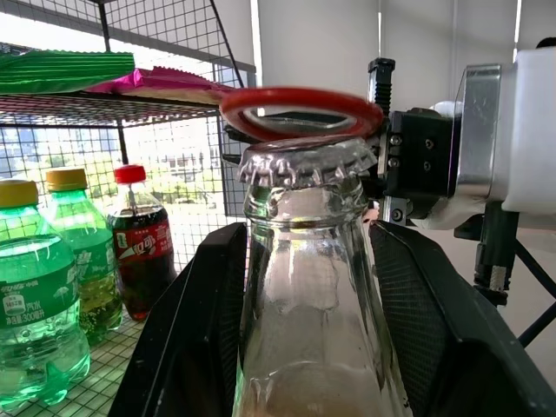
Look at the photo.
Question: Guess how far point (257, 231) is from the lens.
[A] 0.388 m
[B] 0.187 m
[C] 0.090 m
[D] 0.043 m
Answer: [C]

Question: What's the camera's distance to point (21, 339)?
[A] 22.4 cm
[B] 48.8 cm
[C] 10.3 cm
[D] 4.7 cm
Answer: [A]

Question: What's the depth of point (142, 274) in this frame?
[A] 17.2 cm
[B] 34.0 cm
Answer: [B]

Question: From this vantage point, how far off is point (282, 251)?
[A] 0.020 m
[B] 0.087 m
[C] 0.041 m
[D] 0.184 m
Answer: [B]

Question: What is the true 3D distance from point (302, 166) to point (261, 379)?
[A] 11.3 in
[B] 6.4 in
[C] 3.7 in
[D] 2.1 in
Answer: [D]

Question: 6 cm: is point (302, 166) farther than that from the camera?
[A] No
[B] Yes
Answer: [B]

